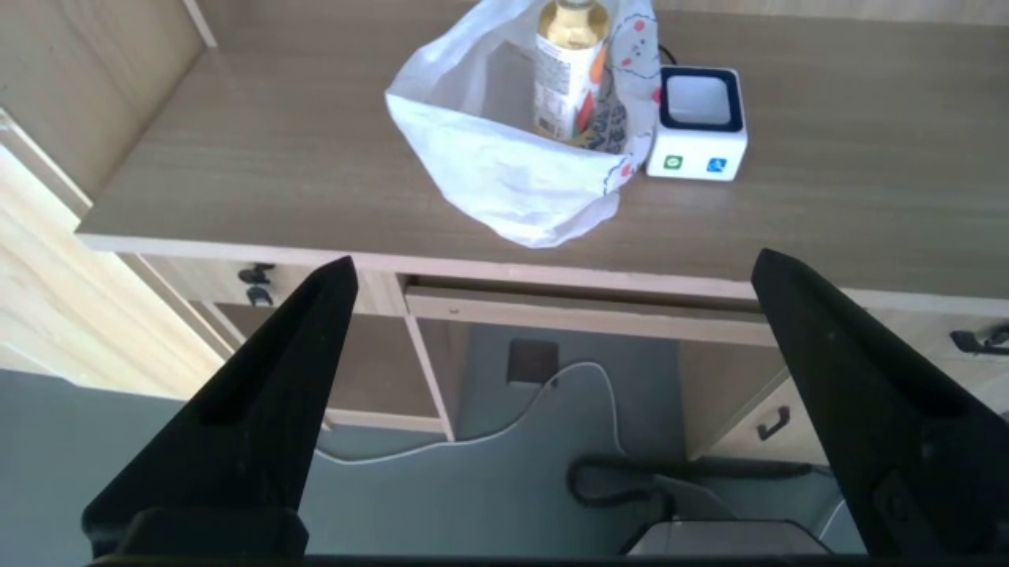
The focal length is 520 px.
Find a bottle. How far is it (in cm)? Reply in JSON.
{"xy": [573, 33], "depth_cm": 48.2}
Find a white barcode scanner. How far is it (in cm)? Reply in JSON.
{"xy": [699, 148], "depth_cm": 53.0}
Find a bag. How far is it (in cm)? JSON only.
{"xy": [533, 186], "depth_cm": 47.0}
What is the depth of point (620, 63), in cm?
55.8
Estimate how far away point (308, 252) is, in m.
0.513
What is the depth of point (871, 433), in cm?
8.8
